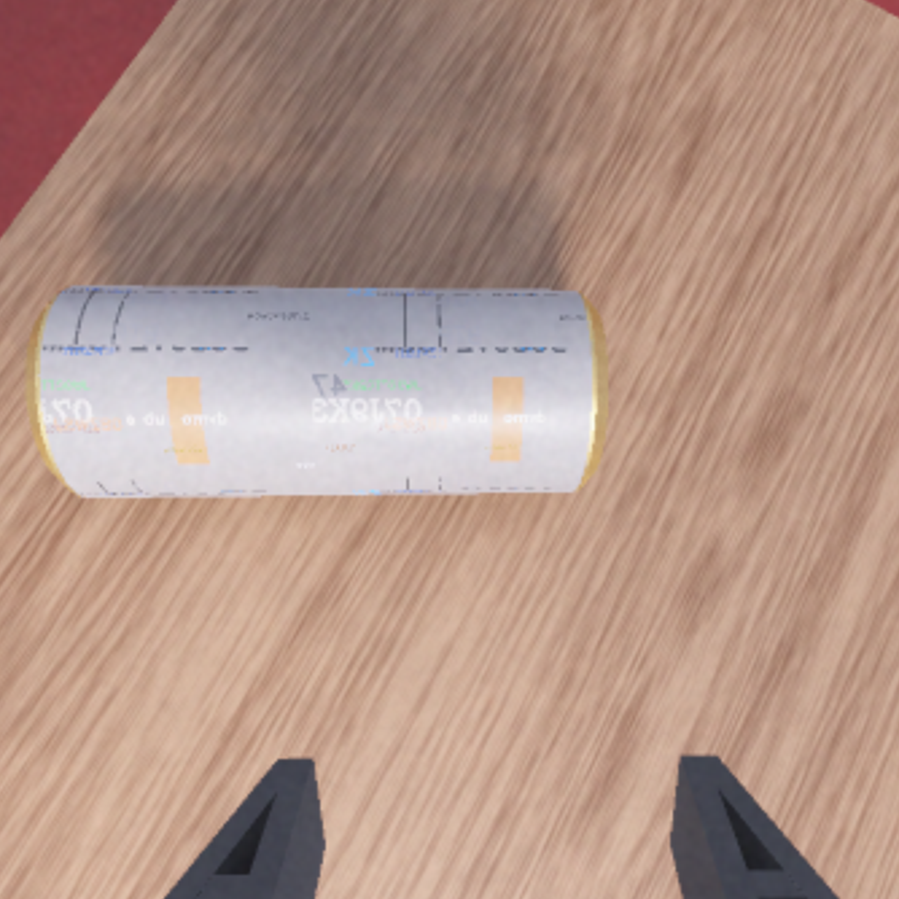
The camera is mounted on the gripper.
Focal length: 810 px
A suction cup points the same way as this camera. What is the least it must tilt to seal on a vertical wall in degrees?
76
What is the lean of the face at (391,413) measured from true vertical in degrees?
62
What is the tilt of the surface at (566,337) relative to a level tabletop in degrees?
12
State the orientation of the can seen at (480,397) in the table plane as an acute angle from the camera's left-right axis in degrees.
1
